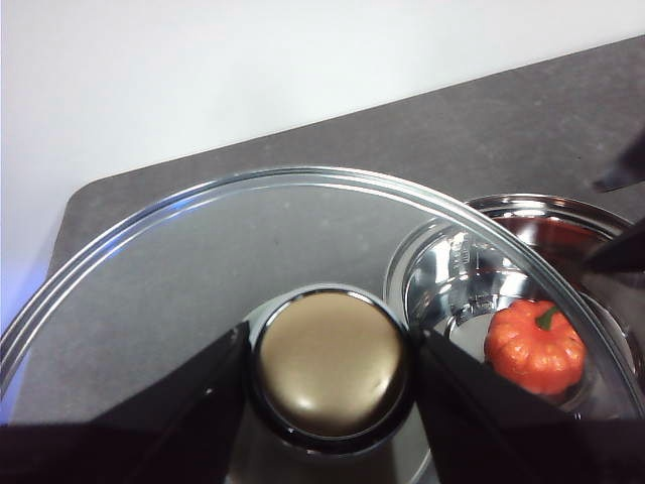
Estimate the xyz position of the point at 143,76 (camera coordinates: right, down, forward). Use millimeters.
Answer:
(-300, -268, 741)

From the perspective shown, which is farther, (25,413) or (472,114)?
(472,114)

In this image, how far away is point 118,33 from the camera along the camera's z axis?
690mm

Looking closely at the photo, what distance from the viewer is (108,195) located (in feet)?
2.69

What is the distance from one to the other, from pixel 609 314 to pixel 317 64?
0.59 metres

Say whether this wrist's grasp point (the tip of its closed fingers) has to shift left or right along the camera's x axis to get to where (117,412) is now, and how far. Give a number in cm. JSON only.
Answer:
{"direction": "left", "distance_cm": 3.8}

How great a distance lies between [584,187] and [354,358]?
25.36 inches

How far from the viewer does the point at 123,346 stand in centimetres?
49.8

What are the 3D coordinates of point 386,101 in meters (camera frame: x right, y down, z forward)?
(0.107, -0.268, 0.867)

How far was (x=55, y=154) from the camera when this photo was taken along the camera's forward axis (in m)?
0.80

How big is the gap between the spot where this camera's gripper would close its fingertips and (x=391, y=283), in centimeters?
25.0

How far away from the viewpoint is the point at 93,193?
0.83 m

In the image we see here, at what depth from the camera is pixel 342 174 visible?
8.07 inches

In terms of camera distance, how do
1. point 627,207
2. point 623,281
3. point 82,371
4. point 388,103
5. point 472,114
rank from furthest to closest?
point 388,103 > point 472,114 > point 627,207 > point 82,371 > point 623,281

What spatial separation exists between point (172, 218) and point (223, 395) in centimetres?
11.7

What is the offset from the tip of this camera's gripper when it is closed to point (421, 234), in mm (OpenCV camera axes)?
(74, -34, 237)

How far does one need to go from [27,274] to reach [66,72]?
365 mm

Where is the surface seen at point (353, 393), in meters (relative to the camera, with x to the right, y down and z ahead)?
(0.005, 0.034, 0.103)

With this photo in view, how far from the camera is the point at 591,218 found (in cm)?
42.4

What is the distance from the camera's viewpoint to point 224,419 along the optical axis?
10.1 cm

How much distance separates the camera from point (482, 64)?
85.7 cm

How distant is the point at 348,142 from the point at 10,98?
21.36 inches

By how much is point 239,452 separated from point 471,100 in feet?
2.73

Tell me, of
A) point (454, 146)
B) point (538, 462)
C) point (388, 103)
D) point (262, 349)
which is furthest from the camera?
point (388, 103)

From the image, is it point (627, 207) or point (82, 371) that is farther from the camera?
point (627, 207)

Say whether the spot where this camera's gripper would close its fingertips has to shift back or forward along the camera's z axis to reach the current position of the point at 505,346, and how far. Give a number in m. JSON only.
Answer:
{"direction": "forward", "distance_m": 0.250}

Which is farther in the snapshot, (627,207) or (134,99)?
(134,99)
